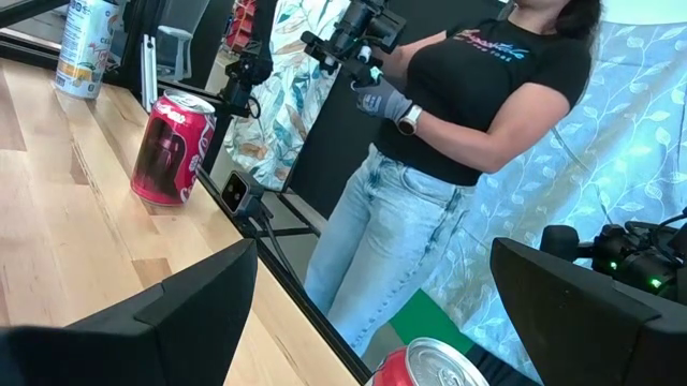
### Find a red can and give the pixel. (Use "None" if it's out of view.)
column 422, row 366

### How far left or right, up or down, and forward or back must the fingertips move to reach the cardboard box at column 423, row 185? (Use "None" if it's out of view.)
None

